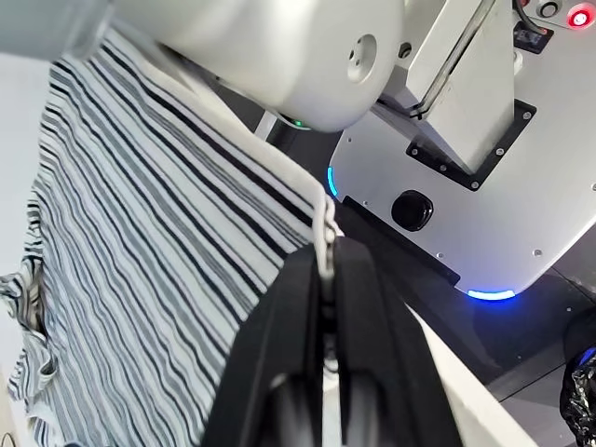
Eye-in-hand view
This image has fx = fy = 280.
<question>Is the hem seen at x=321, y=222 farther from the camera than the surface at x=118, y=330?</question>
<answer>no</answer>
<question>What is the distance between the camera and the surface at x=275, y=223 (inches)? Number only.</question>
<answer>4.2</answer>
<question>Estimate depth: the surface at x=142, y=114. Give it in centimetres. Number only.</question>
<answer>16.0</answer>
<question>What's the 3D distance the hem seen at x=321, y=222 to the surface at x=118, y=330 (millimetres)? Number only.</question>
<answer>209</answer>
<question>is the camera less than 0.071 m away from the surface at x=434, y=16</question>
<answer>no</answer>
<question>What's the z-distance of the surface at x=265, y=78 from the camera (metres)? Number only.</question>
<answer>0.137</answer>
